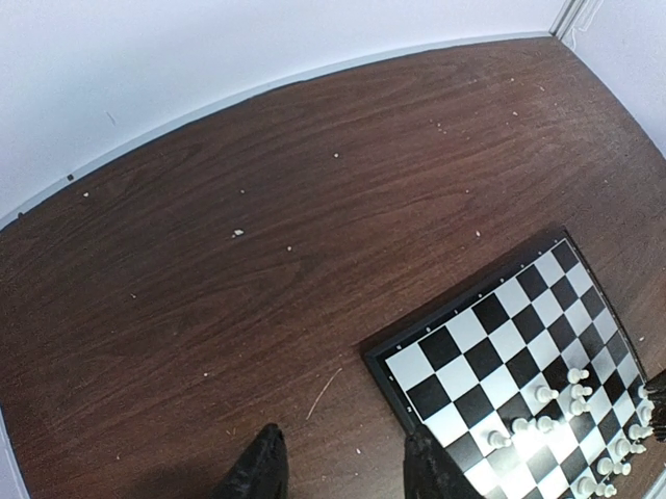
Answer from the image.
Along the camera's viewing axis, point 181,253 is 32.8 centimeters out.
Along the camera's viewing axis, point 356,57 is 44.9 centimeters out.
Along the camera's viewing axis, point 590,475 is 25.6 centimeters out.
